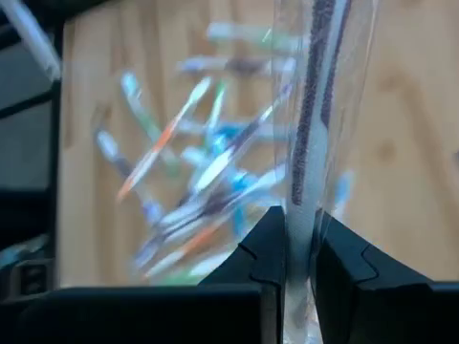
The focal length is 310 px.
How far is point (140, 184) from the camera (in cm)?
40.1
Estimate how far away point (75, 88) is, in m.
0.487
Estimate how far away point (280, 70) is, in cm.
37.9
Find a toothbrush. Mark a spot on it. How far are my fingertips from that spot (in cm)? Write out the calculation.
Where the fingertips would meet: at (301, 221), depth ≈ 10.9 cm
Toothbrush: at (200, 90), depth ≈ 41.0 cm
Ahead = object depth - fingertip depth = 41.0 - 10.9 = 30.1 cm
Right of the fingertips ≈ -10.5 cm
Down from the fingertips ≈ -12.2 cm
Straight-line distance = √(ahead² + right² + down²) = √(30.1² + (-10.5)² + (-12.2)²) = 34.1 cm
